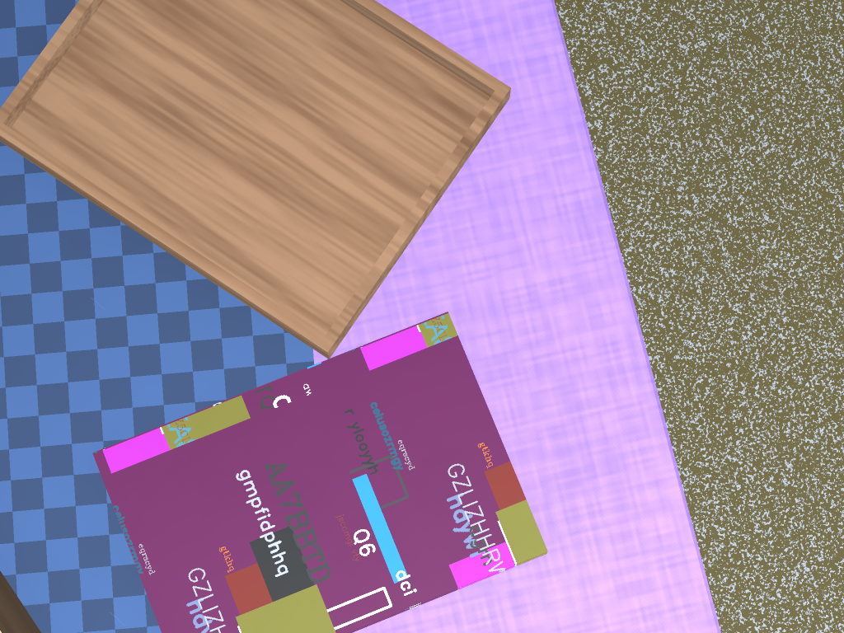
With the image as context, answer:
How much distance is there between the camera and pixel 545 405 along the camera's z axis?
1411 mm

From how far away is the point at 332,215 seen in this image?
1429 millimetres

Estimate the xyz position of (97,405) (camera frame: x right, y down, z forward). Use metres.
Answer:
(-0.171, 0.047, 1.411)

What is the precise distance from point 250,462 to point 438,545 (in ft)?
0.35

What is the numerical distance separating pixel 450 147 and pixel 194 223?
14.3 cm

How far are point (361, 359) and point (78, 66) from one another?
224 mm

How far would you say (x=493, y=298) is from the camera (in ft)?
4.67

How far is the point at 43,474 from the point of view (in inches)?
55.26

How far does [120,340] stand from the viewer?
4.653 ft

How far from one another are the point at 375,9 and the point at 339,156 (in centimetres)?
8.1

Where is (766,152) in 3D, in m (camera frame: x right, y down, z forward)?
(0.296, -0.141, 2.303)

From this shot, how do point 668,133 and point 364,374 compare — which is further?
point 668,133

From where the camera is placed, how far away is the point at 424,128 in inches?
56.65

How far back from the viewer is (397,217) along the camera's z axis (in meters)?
1.43

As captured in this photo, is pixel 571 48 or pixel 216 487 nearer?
pixel 216 487

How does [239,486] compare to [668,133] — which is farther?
[668,133]

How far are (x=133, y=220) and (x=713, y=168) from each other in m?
0.98

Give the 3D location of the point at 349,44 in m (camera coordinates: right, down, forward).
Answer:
(-0.039, -0.147, 1.448)

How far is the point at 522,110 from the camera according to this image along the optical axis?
144.4 centimetres

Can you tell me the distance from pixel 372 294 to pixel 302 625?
0.18 m

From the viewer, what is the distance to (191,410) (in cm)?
141.0
